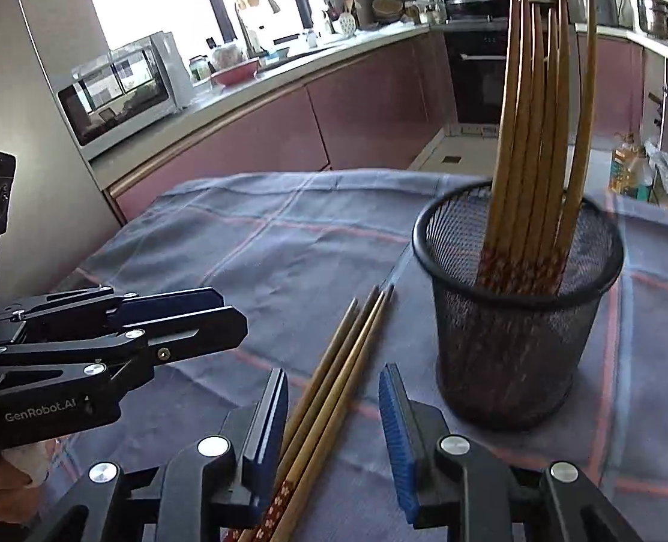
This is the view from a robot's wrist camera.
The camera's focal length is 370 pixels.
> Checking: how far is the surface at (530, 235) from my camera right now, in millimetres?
From where the picture was taken, the surface at (530, 235) is about 149 millimetres away.
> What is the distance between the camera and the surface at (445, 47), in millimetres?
Looking through the camera, the surface at (445, 47) is about 1880 millimetres away.
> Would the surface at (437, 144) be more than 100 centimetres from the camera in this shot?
Yes.
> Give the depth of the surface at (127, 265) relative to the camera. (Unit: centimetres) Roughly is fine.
The distance between the lens and the surface at (127, 265) is 40 centimetres.
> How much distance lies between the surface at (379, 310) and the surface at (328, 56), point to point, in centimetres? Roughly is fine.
From the surface at (379, 310) to the surface at (328, 56) it is 120 centimetres.
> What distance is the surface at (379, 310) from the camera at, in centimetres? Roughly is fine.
The depth of the surface at (379, 310) is 24 centimetres.
